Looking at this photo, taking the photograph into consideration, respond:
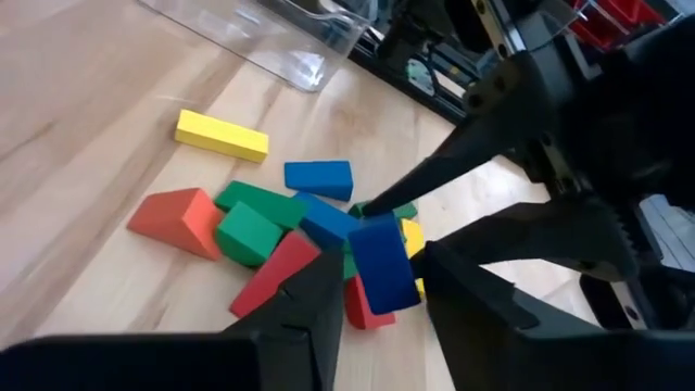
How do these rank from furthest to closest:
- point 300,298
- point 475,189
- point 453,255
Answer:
point 475,189
point 453,255
point 300,298

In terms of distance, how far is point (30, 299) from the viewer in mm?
173

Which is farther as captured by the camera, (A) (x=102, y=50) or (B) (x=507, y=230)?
(A) (x=102, y=50)

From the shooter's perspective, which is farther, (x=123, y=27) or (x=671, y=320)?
(x=123, y=27)

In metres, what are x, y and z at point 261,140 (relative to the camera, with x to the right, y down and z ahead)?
(-0.078, -0.049, 0.306)

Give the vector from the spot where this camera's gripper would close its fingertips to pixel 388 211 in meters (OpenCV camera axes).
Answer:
(0.005, -0.013, 0.036)

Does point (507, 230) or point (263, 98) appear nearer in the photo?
point (507, 230)

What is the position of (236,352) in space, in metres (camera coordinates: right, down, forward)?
(-0.011, 0.015, 0.035)

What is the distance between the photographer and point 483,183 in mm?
525

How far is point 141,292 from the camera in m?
0.20

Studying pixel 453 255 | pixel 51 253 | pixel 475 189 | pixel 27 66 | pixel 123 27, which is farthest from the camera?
pixel 475 189

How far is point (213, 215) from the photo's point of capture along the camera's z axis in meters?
0.23

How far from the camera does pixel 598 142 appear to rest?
0.414 ft

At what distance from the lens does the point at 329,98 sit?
1.439 feet

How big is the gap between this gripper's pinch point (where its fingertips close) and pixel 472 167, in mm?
54

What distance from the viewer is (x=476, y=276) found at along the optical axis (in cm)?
8.3

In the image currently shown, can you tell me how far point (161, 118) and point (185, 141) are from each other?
0.096 ft

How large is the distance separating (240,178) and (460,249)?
20.3cm

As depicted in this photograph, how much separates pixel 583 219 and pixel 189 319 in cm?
20.4

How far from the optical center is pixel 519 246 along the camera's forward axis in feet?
0.44

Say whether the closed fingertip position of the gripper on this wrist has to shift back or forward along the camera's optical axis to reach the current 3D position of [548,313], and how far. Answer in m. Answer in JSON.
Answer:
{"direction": "back", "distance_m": 0.043}

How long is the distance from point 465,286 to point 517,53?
0.292 ft

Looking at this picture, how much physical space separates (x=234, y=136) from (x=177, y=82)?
85 millimetres

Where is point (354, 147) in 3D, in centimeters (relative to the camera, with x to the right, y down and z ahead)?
(0.4, -5.7, 40.3)

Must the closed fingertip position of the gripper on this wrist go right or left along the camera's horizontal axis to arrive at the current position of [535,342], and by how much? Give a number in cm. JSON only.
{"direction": "right", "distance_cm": 1.7}

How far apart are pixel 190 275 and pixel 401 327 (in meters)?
0.16

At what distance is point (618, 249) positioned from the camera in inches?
4.72
